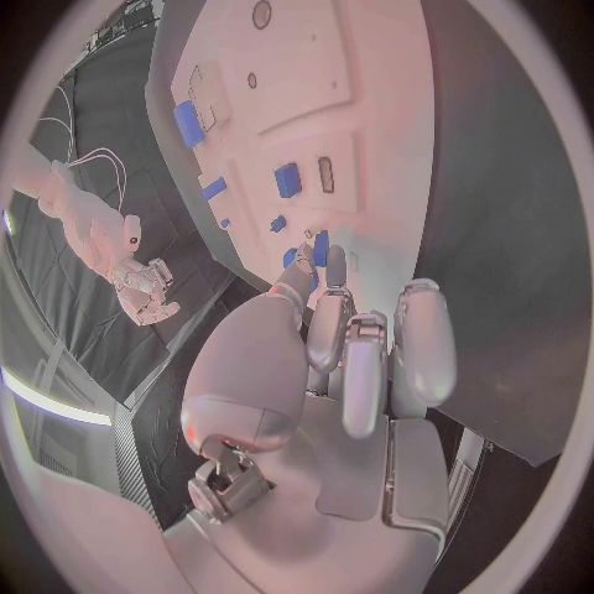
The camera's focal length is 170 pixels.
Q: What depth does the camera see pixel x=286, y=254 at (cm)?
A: 23.7 cm
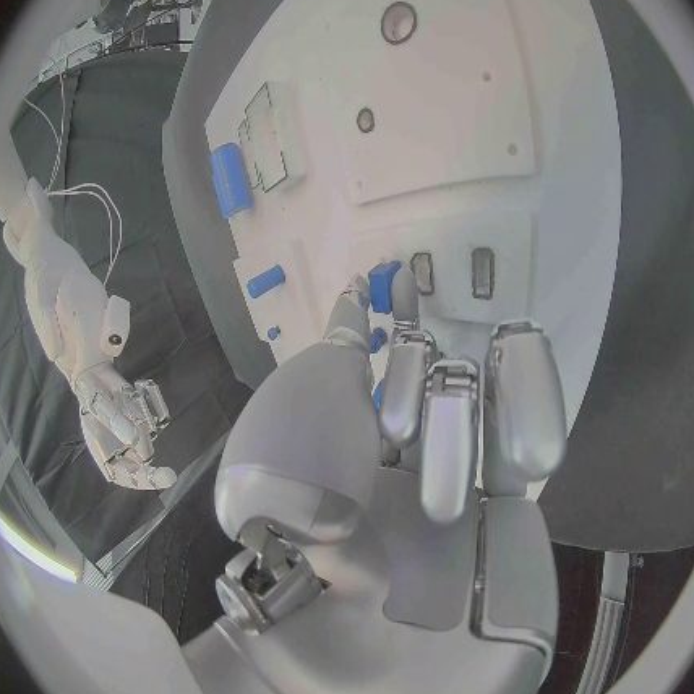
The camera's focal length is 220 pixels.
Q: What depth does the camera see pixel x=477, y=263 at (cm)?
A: 10.3 cm
